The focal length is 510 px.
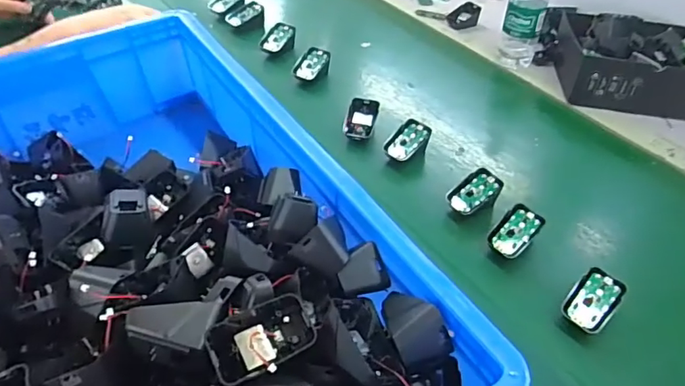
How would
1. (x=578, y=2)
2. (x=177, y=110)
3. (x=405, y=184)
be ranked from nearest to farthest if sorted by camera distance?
(x=405, y=184) < (x=177, y=110) < (x=578, y=2)

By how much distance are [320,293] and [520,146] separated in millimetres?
664

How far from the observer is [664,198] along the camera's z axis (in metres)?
0.72

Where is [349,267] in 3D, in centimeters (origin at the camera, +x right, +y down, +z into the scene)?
(0.7, 6.3, 43.2)

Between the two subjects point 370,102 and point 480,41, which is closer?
point 370,102

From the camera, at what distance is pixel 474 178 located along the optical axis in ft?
2.13

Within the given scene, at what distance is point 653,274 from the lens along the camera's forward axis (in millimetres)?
771

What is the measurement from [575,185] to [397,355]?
65.0 cm

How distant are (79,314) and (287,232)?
0.18 m

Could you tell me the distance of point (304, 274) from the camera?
0.43 m

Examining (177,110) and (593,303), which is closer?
(593,303)

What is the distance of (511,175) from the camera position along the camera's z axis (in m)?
1.00

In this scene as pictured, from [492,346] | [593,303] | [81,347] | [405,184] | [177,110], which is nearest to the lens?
[492,346]

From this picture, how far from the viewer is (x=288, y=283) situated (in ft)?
1.34

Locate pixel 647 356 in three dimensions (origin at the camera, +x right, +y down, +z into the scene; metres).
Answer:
(0.505, 0.271, 0.811)

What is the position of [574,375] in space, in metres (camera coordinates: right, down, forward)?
(0.224, 0.176, 0.481)

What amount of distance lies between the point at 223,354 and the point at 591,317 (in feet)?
1.21

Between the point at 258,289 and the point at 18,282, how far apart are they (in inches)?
9.26

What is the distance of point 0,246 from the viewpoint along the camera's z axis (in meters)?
0.48

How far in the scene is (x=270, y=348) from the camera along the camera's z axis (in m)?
0.38

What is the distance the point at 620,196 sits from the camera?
0.81 metres

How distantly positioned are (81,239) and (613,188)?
0.76 m

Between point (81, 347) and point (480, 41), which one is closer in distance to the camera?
point (81, 347)
